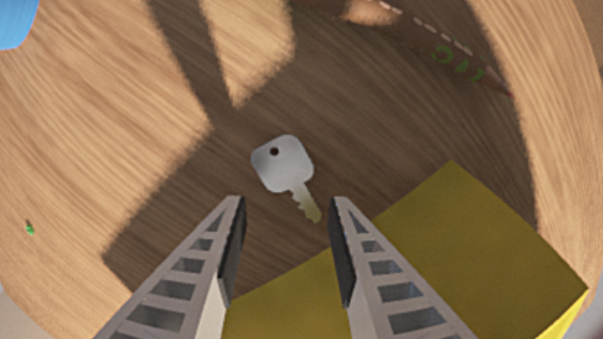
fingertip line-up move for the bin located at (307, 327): right: 0.8 centimetres, then down: 5.0 centimetres
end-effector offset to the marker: right: 3.0 centimetres, then up: 7.0 centimetres, then forward: 1.2 centimetres
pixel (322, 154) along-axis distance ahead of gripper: 2.3 centimetres
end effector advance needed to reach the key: 2.0 centimetres
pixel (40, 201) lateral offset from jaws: left: 19.8 centimetres
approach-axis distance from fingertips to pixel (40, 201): 2.9 centimetres
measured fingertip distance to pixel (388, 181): 5.2 centimetres
